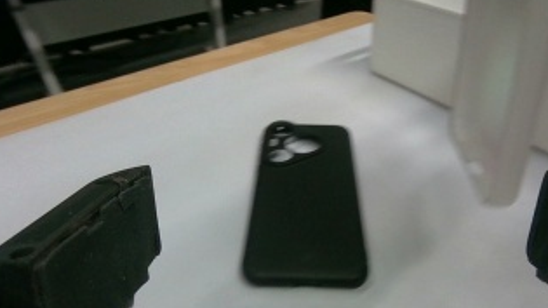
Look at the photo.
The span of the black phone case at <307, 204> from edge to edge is 74 mm.
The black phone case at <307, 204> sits 264 mm from the camera.
